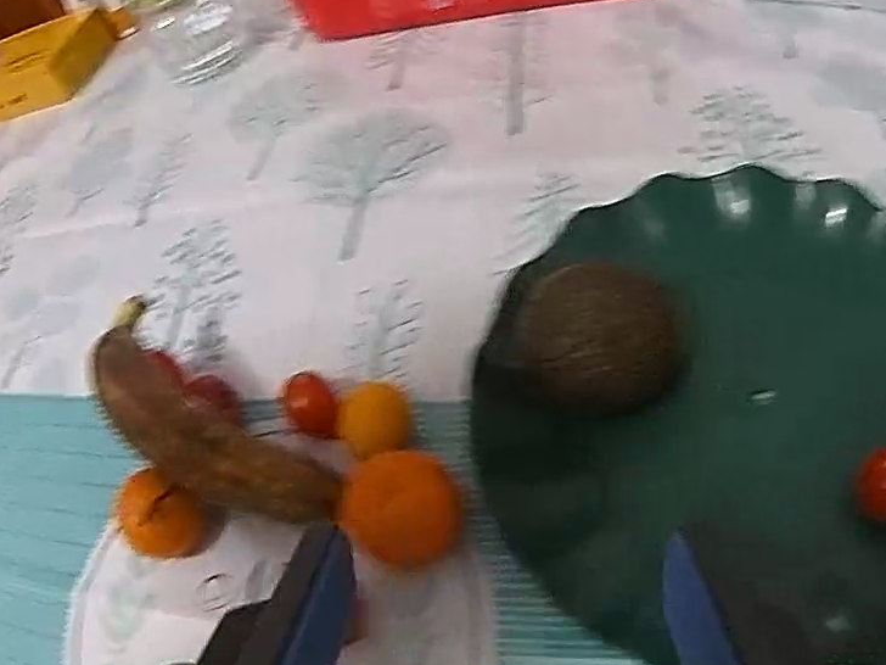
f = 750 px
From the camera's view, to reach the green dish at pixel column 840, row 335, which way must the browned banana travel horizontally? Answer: right
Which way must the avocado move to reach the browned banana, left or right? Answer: left
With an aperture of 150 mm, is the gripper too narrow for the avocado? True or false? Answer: false
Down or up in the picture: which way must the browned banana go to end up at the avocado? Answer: up
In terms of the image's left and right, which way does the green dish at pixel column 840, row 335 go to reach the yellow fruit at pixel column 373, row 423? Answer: left
